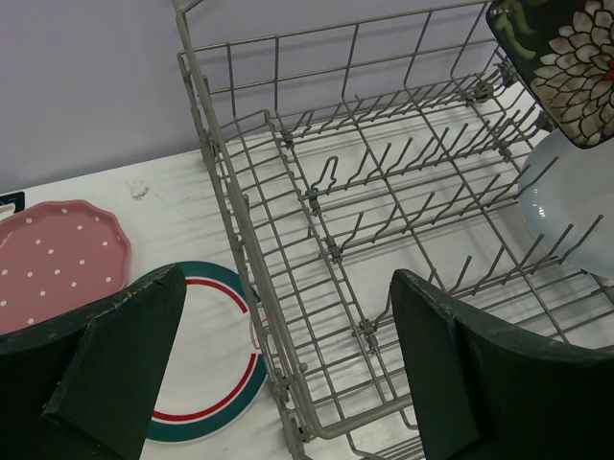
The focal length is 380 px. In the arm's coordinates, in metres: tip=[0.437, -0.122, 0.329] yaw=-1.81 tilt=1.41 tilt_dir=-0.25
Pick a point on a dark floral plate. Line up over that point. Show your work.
Dark floral plate: pixel (557, 42)
Where the gripper would land: (279, 348)
Error right in the picture ≈ 0.254 m
Error up in the picture ≈ 0.280 m
Picture right, in the arm's axes = (cos(yaw), sin(yaw)) = (cos(-1.81), sin(-1.81)) = (-0.237, -0.972)
Picture up, in the arm's axes = (-sin(yaw), cos(yaw)) = (0.972, -0.237)
Move = error right · picture right + error up · picture up = 0.254 · (-0.237, -0.972) + 0.280 · (0.972, -0.237) = (0.212, -0.313) m
New position = tip + move = (0.437, -0.122) + (0.212, -0.313) = (0.649, -0.435) m
Distance to move = √(0.212² + (-0.313)²) = 0.378 m
Already lined up (within 0.02 m)? 0.378 ≥ 0.02, so no
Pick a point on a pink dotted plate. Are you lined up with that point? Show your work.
Pink dotted plate: pixel (64, 249)
Where the gripper would land: (279, 348)
Error right in the picture ≈ -0.277 m
Error up in the picture ≈ 0.159 m
Picture right, in the arm's axes = (cos(yaw), sin(yaw)) = (cos(-1.81), sin(-1.81)) = (-0.237, -0.972)
Picture up, in the arm's axes = (-sin(yaw), cos(yaw)) = (0.972, -0.237)
Move = error right · picture right + error up · picture up = -0.277 · (-0.237, -0.972) + 0.159 · (0.972, -0.237) = (0.220, 0.232) m
New position = tip + move = (0.437, -0.122) + (0.220, 0.232) = (0.657, 0.110) m
Distance to move = √(0.220² + 0.232²) = 0.320 m
Lined up (within 0.02 m)? 0.320 ≥ 0.02, so no
